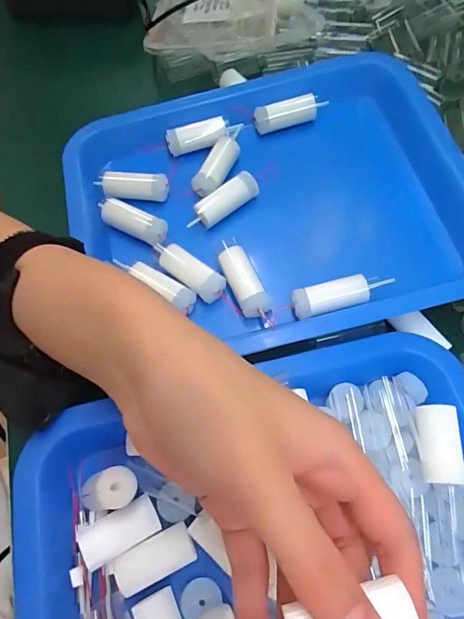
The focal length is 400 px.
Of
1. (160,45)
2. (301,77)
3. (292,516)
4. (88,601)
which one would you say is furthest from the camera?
(160,45)

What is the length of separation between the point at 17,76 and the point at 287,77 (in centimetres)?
40.2

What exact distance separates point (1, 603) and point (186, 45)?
517 millimetres

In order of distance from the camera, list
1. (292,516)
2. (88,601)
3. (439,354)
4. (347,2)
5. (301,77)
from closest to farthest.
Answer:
(292,516) < (88,601) < (439,354) < (301,77) < (347,2)

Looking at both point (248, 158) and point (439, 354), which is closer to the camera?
point (439, 354)

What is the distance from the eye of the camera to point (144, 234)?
29.4 cm

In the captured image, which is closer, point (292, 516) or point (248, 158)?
point (292, 516)

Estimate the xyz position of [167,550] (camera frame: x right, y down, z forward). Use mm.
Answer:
(-35, 129, 217)

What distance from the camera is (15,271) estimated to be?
202mm

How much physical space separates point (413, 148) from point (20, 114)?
0.588 meters

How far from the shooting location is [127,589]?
0.209 m

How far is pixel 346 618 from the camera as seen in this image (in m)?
0.115

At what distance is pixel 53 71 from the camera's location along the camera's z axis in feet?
1.614

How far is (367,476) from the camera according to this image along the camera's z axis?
0.149 metres

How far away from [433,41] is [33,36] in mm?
430

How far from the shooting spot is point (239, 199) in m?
0.304

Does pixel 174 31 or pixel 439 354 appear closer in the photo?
pixel 439 354

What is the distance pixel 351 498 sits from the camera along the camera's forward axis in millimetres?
151

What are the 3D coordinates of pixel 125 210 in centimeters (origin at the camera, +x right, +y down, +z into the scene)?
(-7.7, -7.2, 29.4)

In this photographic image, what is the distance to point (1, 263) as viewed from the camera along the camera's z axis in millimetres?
205

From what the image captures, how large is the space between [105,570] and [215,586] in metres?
0.059

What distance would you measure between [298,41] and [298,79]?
0.314ft

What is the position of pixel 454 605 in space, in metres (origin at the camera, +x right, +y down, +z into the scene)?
(0.116, 0.154, 0.211)
